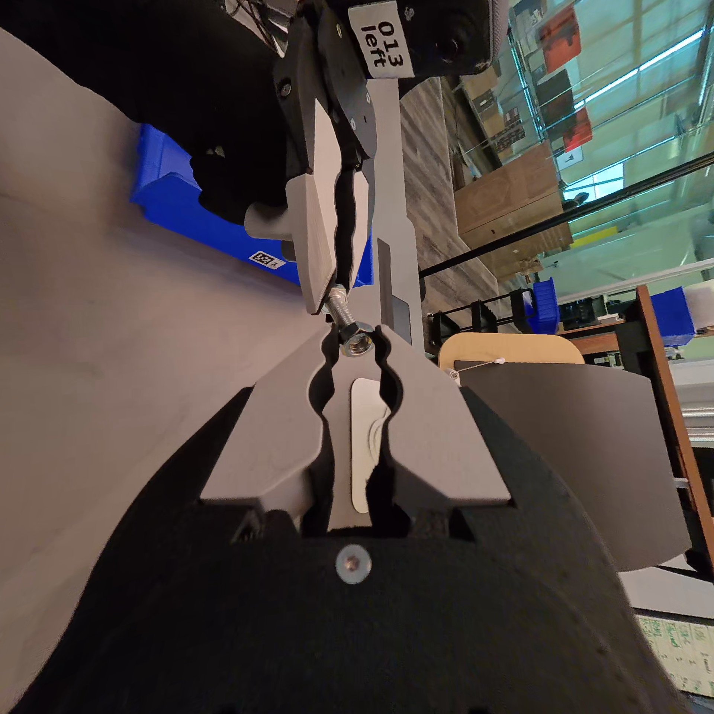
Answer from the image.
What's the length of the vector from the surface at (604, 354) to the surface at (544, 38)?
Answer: 3983 millimeters
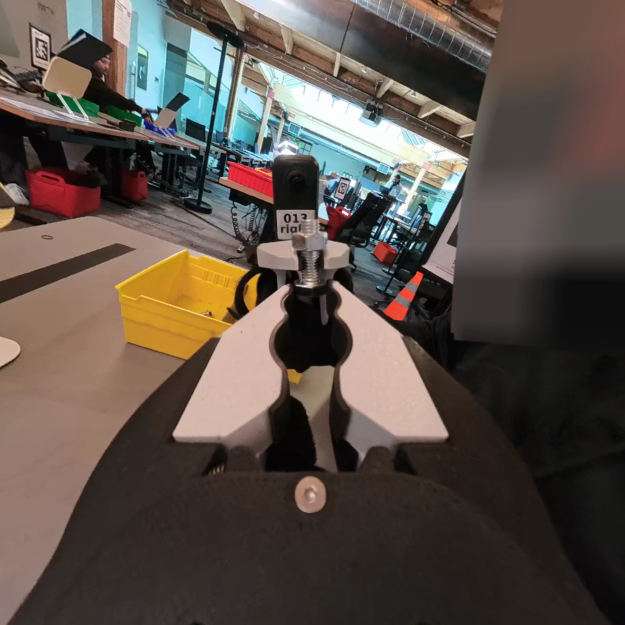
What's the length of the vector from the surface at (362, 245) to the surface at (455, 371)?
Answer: 3464 millimeters
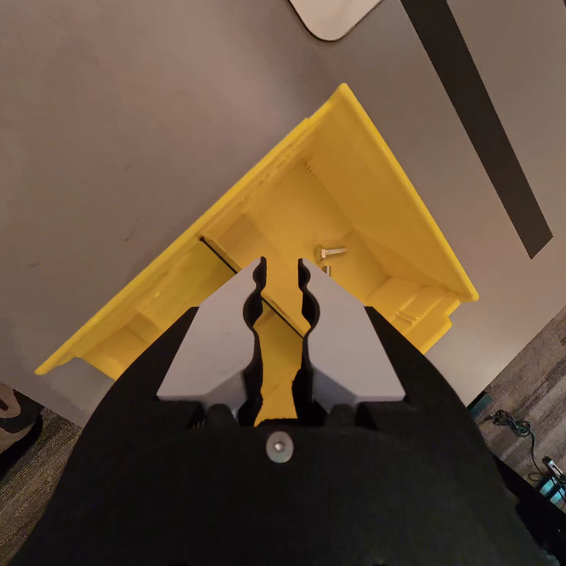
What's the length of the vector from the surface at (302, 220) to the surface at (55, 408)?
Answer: 338 millimeters
